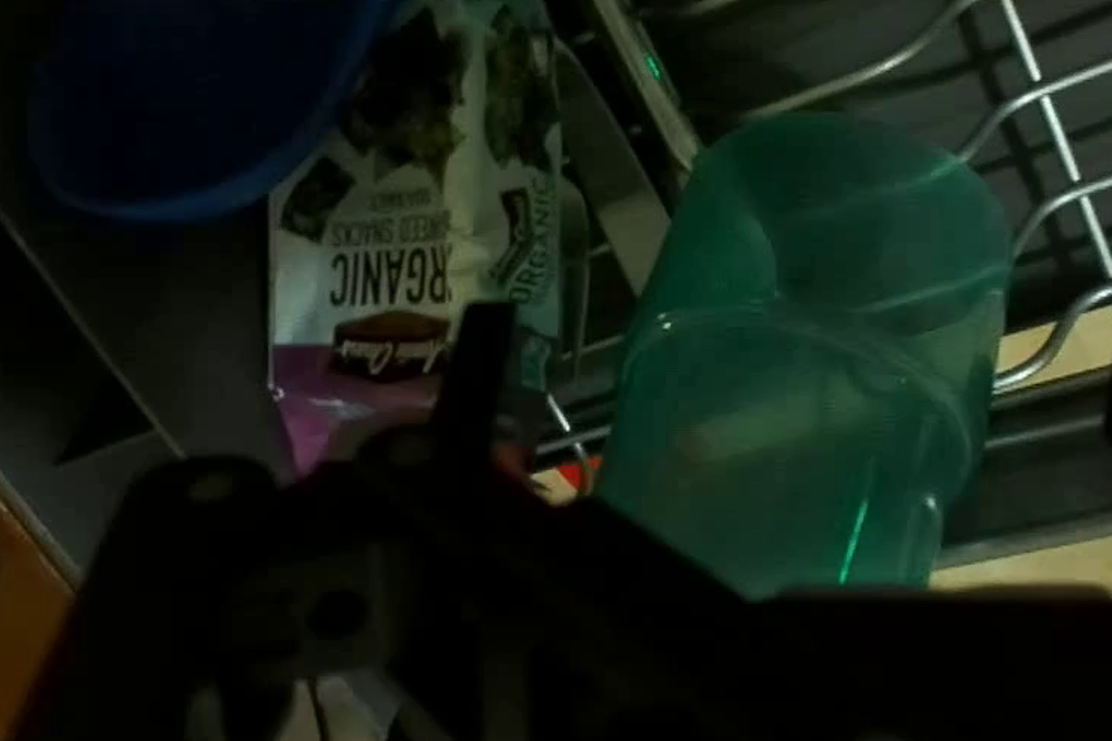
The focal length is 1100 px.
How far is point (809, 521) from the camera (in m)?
0.212
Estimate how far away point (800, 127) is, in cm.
27.3
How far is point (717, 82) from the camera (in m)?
0.324
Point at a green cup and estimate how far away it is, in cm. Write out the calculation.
Location: (817, 321)
Edge pixels: (645, 293), (984, 427)
Apparent size = √((984 - 645)² + (427 - 293)²) = 365 px
Real size ≈ 7.9 cm
Distance = focal length × real size / apparent size = 1100 × 7.9 / 365 = 23.8 cm
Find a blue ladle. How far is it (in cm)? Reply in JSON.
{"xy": [195, 80], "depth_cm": 28.1}
